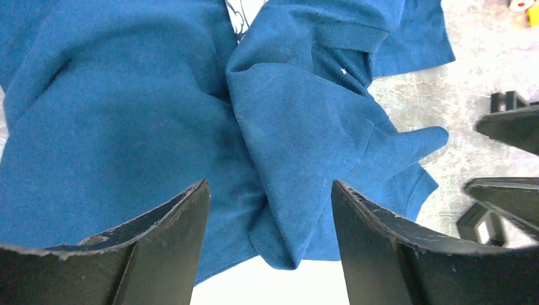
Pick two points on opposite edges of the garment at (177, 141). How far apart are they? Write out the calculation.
True size: about 30.6 cm
Edges: (7, 141), (445, 141)
Size in the image = 445 - 7 = 438 px
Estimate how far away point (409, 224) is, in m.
0.088
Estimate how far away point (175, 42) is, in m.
0.170
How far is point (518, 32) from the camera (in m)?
0.453
